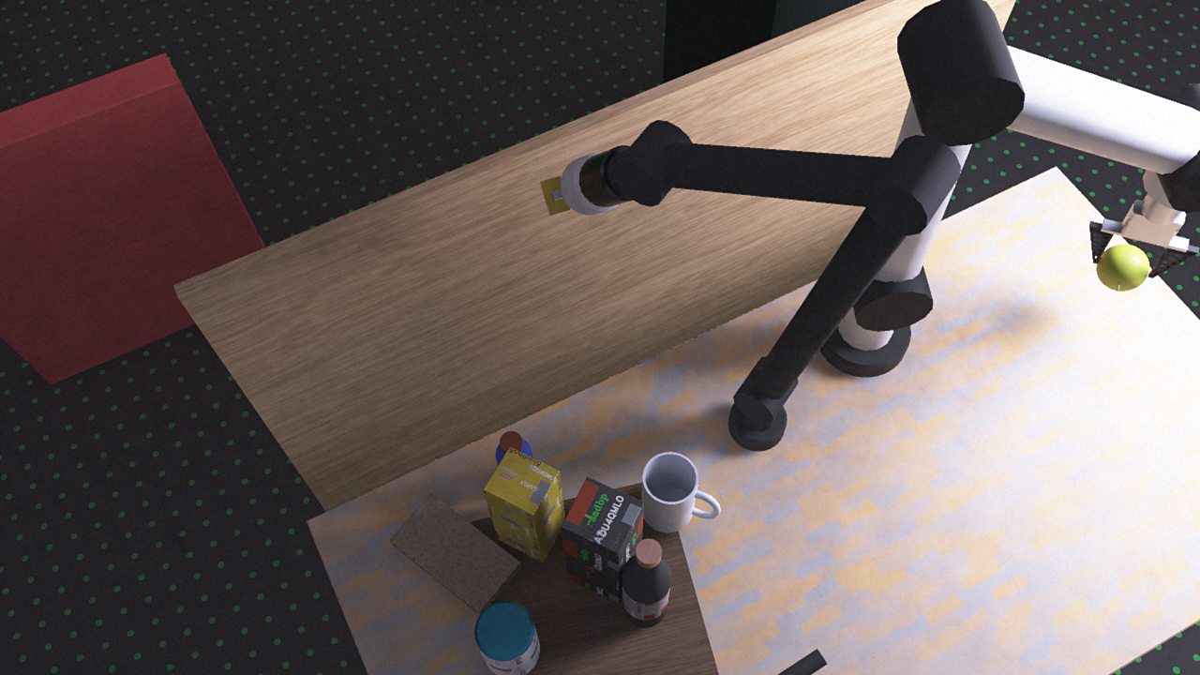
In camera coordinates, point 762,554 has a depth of 1.46m.
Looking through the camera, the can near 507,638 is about 1.30m away.
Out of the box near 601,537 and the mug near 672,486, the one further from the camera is the mug.
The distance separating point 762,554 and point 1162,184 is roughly 0.68m.
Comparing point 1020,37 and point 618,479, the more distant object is point 1020,37.
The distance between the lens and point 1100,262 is 1.51m.
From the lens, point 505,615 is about 1.31m away.
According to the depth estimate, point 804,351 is 1.27m from the camera.
